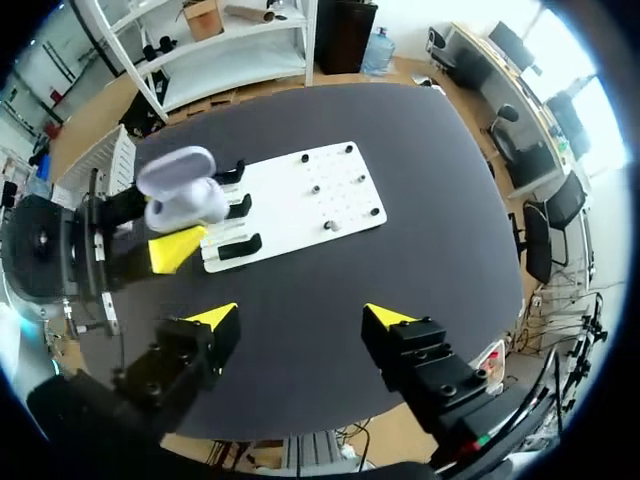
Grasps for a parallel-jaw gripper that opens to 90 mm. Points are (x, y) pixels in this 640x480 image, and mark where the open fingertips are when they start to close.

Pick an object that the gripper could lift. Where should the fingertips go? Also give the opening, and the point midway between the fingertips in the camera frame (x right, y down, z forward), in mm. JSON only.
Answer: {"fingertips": [[331, 216], [332, 239]], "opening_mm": 35, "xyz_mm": [35, -9, 314]}

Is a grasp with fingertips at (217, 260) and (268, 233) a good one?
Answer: Yes

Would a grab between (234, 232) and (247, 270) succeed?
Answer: Yes

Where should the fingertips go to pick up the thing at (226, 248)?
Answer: [[240, 237], [247, 264]]

